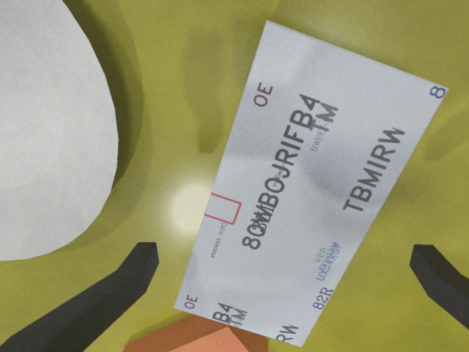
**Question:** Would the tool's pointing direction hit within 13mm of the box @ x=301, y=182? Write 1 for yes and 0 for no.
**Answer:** 0

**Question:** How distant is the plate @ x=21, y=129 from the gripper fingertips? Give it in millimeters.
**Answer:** 147mm

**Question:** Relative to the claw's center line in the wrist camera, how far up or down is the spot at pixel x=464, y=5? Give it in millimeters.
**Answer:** 92mm up

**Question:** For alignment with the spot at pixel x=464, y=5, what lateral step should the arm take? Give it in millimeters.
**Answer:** 76mm right

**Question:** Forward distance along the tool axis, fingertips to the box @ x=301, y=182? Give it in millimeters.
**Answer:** 13mm

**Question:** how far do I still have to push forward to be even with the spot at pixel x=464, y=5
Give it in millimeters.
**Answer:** 50mm

